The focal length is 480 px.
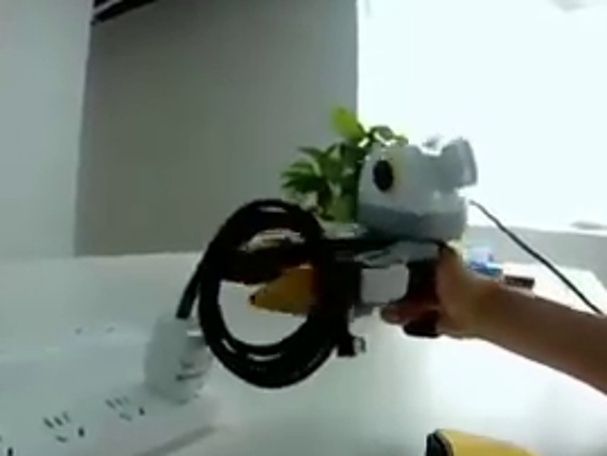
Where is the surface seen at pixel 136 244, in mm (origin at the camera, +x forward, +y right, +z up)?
(3280, -1196, -125)

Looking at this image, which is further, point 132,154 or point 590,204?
point 132,154

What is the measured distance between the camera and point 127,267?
996 mm

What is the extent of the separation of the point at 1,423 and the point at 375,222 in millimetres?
281

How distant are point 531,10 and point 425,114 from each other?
805mm

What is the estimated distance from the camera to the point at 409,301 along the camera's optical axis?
1.170 feet

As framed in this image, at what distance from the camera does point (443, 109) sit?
227.7 cm

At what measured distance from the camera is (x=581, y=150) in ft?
6.36

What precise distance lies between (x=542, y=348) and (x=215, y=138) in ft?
9.04

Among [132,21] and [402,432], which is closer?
[402,432]

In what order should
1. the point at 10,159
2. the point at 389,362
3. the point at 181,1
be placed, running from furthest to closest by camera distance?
the point at 181,1 → the point at 10,159 → the point at 389,362

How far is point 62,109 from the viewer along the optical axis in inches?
100.01

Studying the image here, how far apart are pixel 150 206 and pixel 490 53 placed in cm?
240.0

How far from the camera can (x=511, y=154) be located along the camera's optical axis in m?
2.11

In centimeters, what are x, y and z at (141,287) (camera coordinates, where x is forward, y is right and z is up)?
(78.8, -27.9, -10.5)

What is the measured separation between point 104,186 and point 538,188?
300.6 cm

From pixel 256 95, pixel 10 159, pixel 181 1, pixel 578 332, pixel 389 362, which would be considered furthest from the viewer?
pixel 181 1

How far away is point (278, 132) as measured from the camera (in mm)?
2669

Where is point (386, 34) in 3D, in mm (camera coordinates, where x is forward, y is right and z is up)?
(2419, 491, 1027)

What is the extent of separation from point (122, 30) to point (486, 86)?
2776 millimetres

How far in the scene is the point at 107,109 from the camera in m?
3.45

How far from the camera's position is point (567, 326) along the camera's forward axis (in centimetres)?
31.3

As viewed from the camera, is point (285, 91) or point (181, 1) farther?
point (181, 1)
